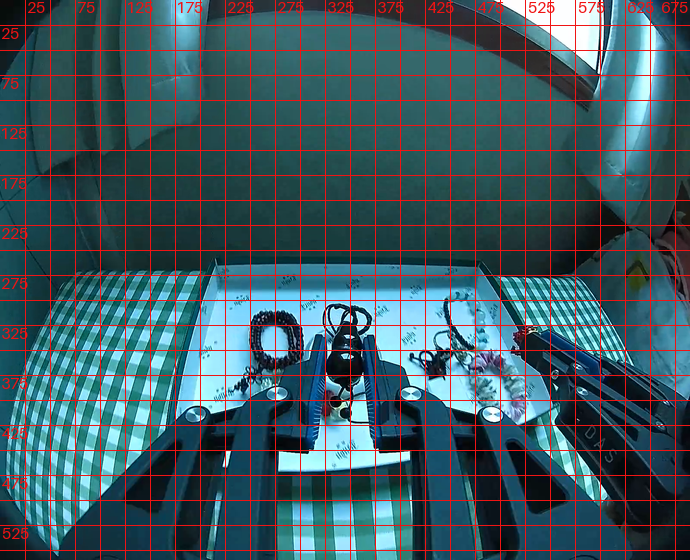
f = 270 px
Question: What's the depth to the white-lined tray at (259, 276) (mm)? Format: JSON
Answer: {"estimate_mm": 287}

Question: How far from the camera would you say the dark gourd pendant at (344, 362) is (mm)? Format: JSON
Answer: {"estimate_mm": 111}

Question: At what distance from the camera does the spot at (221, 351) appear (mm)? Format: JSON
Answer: {"estimate_mm": 221}

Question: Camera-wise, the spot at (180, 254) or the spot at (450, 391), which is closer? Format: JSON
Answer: {"estimate": "spot at (450, 391)"}

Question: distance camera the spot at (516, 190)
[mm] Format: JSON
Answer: {"estimate_mm": 493}

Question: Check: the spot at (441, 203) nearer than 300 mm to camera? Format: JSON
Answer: {"estimate": false}

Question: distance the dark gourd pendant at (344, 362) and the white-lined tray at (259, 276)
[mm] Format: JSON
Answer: {"estimate_mm": 204}

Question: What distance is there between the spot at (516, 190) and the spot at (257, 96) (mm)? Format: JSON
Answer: {"estimate_mm": 569}

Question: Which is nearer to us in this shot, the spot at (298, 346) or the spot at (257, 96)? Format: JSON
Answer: {"estimate": "spot at (298, 346)"}

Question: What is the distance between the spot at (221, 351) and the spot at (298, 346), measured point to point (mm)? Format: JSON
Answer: {"estimate_mm": 74}

